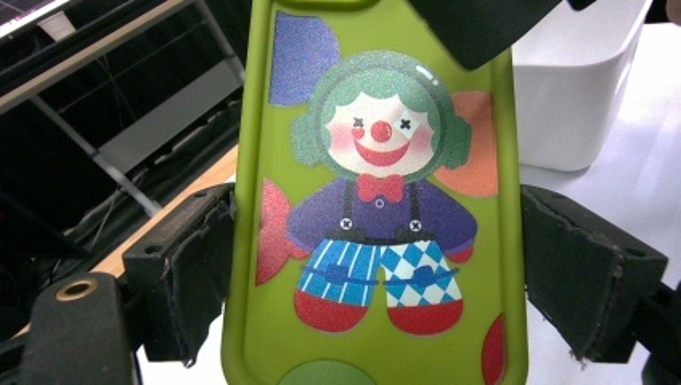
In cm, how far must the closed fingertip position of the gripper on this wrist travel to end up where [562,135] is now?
19.3

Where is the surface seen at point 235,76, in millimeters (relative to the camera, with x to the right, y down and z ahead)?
(-531, -591, 1756)

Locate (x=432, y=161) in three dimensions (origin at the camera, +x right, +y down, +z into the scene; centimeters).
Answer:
(2.2, -0.8, 8.5)

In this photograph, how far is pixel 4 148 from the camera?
5.142 ft

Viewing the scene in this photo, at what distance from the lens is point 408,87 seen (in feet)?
0.291

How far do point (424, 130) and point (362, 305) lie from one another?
4.5 centimetres

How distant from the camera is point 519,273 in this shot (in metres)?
0.079

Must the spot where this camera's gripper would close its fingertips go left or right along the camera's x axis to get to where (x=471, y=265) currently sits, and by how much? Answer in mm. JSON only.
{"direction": "right", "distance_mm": 21}

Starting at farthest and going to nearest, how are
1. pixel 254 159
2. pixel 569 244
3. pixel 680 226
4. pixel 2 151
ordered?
pixel 2 151
pixel 680 226
pixel 254 159
pixel 569 244

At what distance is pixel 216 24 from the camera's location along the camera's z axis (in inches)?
61.73

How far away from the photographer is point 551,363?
184 millimetres

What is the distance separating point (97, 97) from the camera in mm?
1621

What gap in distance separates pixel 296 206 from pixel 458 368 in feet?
0.168

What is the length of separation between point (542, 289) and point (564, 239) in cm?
1.4

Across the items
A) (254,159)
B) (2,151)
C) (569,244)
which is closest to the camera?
(569,244)

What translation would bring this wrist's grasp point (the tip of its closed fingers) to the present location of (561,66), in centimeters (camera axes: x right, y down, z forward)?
(11.8, -8.1, 8.6)

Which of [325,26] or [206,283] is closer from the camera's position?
[206,283]

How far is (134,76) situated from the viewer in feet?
5.670

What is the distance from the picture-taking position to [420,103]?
88mm

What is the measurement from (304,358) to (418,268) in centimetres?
3.2

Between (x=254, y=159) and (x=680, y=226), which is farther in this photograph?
(x=680, y=226)

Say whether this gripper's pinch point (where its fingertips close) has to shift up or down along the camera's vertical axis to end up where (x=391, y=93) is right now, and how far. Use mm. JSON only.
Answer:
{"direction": "up", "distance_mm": 33}

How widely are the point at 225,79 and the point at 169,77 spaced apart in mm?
374

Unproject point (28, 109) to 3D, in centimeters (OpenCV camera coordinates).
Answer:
(-141.0, -37.6, 156.2)

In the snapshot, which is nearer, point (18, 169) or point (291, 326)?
point (291, 326)

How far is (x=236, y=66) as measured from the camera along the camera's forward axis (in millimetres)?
1702

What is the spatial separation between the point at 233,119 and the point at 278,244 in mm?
2192
